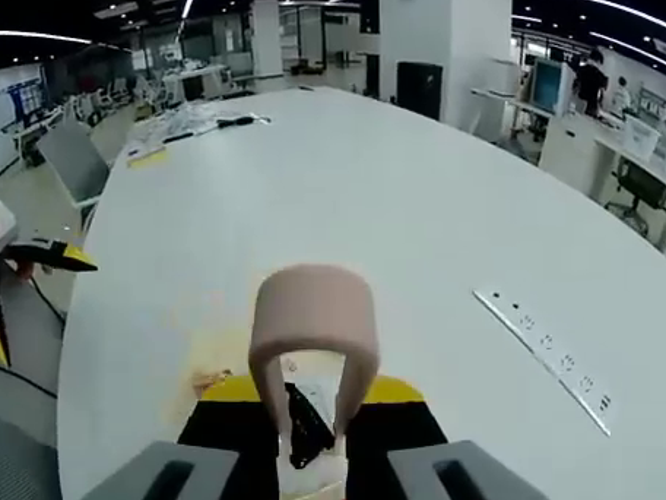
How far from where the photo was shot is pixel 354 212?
57.0 cm

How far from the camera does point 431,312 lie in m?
0.383

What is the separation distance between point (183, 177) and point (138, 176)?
176mm

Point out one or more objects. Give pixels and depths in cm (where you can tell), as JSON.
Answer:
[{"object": "black-and-white wrapper", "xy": [304, 423]}, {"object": "long white power strip", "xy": [545, 353], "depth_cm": 31.5}]

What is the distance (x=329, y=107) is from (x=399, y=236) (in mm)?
972

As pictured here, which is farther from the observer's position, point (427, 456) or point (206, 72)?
point (206, 72)

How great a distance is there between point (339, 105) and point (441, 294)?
1147mm

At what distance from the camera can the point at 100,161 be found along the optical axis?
1299 millimetres

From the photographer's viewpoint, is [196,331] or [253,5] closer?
[196,331]

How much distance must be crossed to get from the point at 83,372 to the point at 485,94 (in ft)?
9.137

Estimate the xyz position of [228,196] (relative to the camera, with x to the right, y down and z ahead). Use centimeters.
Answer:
(-22.0, -11.2, 62.2)

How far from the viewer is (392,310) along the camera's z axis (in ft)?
1.271

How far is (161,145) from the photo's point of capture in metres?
0.916

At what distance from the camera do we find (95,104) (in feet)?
16.035

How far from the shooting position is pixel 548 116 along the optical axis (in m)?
1.647

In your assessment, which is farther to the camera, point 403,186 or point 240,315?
point 403,186

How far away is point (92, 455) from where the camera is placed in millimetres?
200

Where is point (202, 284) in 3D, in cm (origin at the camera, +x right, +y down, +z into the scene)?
(-18.8, 5.1, 41.8)
